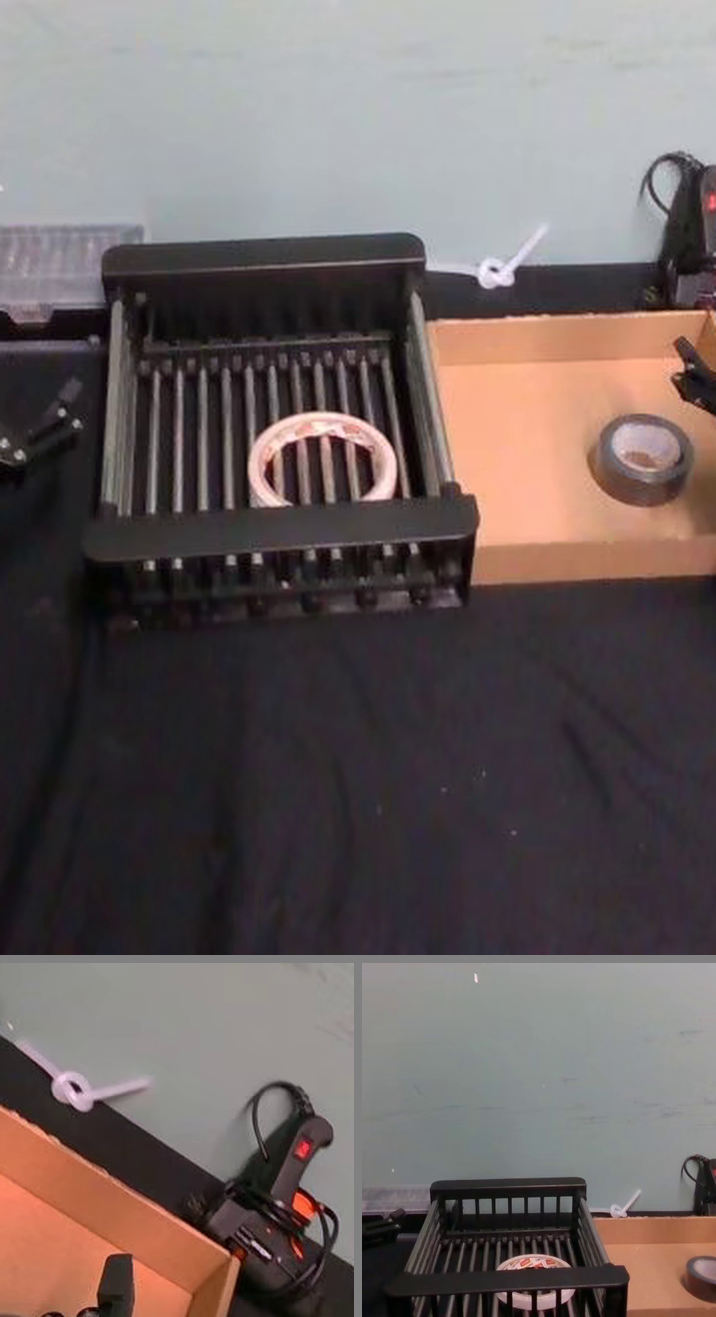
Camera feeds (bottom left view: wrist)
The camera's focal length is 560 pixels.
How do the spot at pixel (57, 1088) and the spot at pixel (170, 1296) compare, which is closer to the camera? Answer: The spot at pixel (170, 1296)
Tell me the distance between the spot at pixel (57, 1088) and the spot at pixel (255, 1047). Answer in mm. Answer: 136mm
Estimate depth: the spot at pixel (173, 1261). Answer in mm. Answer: 314mm
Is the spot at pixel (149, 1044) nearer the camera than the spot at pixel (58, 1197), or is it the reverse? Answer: The spot at pixel (58, 1197)
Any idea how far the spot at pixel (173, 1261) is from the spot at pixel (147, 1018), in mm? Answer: 155mm
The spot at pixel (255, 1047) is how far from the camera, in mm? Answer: 349mm
